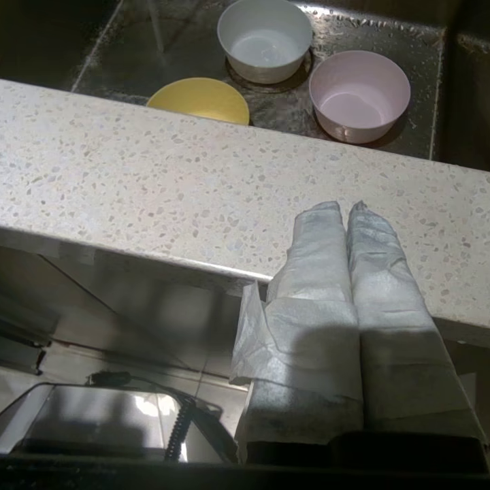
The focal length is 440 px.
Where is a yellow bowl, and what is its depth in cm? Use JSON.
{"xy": [199, 99], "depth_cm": 52.4}
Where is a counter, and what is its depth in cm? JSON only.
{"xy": [134, 177], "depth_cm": 26.3}
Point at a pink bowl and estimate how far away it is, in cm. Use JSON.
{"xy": [359, 95], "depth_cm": 56.6}
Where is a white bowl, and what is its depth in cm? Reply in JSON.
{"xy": [264, 39], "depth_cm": 61.3}
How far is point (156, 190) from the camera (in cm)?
26.0
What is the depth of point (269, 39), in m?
0.61
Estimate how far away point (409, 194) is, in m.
0.26
